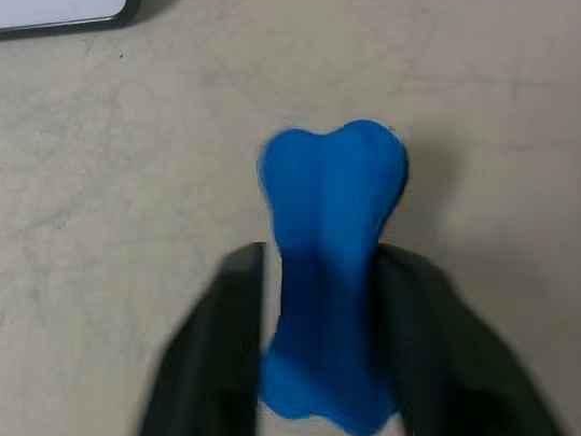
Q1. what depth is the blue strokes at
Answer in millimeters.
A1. Not in this picture.

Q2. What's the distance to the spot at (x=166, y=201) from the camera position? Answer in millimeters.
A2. ~139 millimetres.

